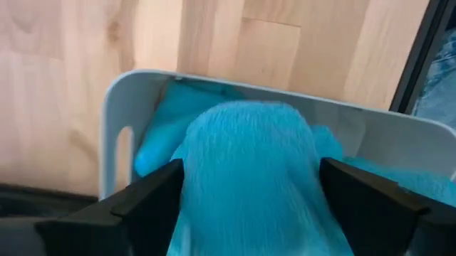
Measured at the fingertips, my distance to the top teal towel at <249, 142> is 18 mm.
